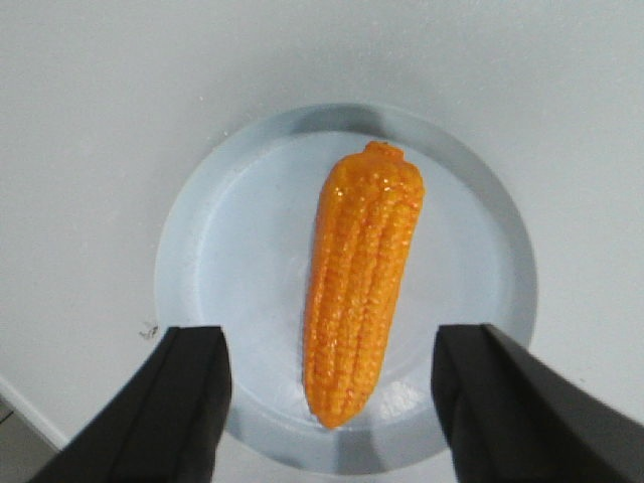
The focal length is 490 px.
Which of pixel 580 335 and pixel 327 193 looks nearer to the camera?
pixel 327 193

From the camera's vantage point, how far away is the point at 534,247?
0.791ft

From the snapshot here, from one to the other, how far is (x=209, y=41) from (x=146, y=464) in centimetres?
22.2

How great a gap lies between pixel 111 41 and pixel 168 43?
30 mm

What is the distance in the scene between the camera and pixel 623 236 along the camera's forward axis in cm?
23.7

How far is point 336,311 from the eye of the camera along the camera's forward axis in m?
0.215

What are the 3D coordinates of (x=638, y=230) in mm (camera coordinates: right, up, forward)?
(151, 0, 235)

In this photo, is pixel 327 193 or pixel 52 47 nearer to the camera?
pixel 327 193

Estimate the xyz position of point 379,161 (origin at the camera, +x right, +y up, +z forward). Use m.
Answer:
(0.025, 0.028, 0.204)

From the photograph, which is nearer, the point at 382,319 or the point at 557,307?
the point at 382,319

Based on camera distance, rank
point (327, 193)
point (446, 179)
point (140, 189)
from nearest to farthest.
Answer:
point (327, 193) → point (446, 179) → point (140, 189)

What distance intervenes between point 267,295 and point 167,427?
0.181 m

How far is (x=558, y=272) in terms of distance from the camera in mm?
242

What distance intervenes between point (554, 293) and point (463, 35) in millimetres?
131

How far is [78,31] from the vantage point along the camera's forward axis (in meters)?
0.257

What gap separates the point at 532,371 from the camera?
0.088 meters

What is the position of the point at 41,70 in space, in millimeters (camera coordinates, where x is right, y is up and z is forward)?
(-145, 83, 262)

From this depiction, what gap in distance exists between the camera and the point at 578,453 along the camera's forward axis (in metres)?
0.070

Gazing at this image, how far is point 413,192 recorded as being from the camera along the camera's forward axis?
0.206m

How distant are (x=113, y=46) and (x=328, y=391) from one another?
0.202 meters

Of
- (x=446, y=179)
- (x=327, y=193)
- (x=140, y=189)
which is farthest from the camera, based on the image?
(x=140, y=189)

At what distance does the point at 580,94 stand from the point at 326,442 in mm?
213

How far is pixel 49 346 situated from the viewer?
282 millimetres
